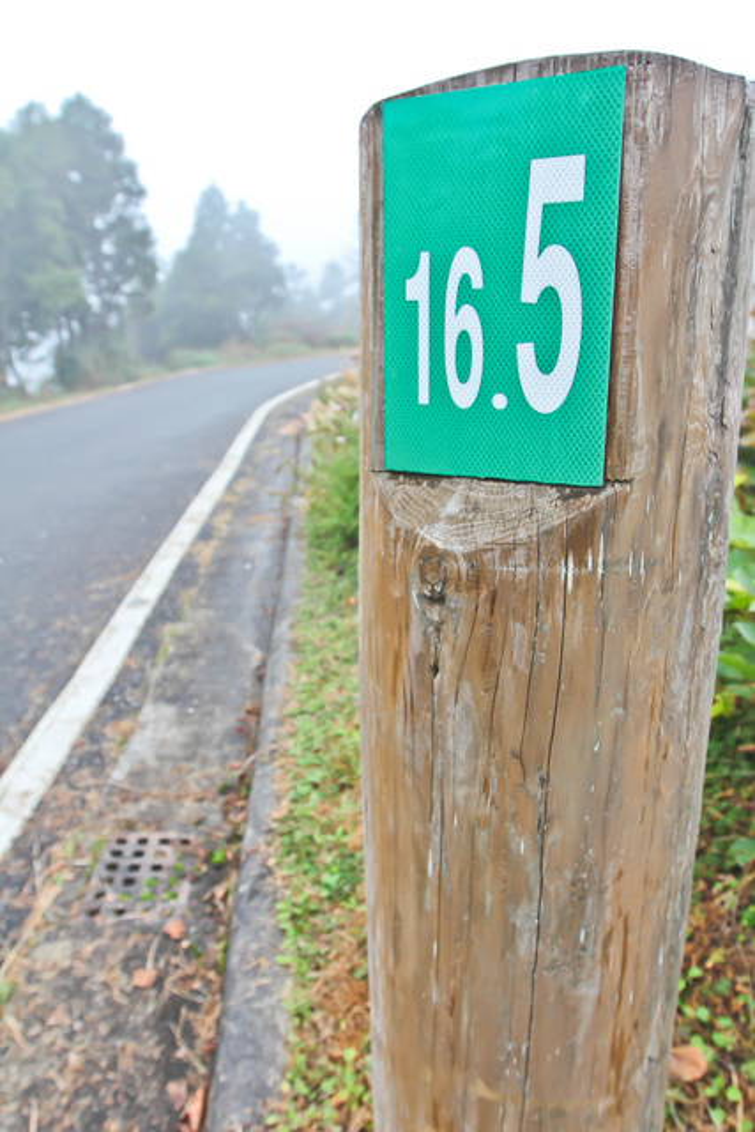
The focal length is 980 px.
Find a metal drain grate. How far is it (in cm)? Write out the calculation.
Location: (140, 876)
Edges: (85, 906), (190, 844)
Size in the image = √((190 - 85)² + (906 - 844)²) = 122 px
Actual size ≈ 34.5 cm
Distance from the camera = focal length × actual size / size in the image = 980 × 34.5 / 122 = 277.1 cm
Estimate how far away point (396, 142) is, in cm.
135.1
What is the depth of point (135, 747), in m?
3.417
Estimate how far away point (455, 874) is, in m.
1.467
